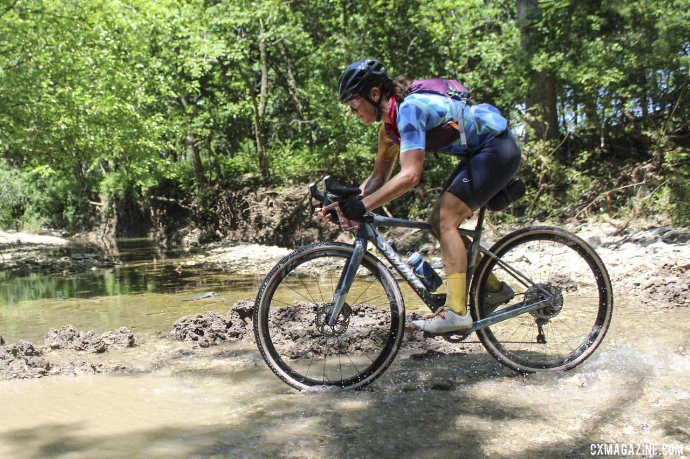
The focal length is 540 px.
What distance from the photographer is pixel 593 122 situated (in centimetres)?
1256

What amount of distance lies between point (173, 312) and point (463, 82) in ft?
33.5

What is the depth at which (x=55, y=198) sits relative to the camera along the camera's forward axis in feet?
121

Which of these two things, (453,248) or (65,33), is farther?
(65,33)

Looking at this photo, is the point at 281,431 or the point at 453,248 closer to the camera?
the point at 281,431

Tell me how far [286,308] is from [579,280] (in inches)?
123

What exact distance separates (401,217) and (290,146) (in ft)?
23.1

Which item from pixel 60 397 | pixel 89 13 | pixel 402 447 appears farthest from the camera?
pixel 89 13

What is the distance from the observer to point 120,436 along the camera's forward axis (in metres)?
2.75

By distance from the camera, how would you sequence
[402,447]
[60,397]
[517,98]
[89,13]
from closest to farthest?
[402,447], [60,397], [517,98], [89,13]

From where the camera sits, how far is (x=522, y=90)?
1215 cm

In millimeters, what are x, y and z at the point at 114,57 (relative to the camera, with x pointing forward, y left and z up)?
(15906, 6846, 5108)

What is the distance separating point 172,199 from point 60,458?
75.6 feet

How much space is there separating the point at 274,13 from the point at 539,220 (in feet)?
36.9

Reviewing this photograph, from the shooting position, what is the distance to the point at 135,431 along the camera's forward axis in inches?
111

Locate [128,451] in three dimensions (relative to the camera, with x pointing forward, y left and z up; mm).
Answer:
(2543, 1030, -1057)

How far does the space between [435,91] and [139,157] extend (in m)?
17.0

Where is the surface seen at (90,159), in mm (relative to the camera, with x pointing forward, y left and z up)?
(17062, 8099, 2233)

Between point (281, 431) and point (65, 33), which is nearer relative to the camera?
point (281, 431)

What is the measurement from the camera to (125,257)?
54.6ft

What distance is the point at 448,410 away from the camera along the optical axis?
301cm

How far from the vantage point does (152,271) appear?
479 inches

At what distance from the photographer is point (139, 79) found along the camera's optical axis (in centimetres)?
1764
